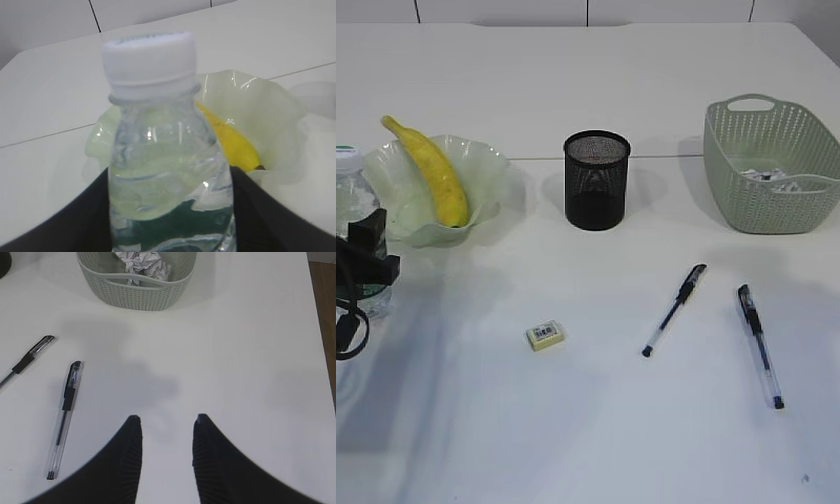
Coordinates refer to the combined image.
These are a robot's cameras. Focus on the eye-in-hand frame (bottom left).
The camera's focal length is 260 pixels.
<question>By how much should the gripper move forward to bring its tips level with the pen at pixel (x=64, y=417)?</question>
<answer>Approx. 18 centimetres</answer>
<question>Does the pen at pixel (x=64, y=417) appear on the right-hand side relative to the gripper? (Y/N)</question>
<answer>N</answer>
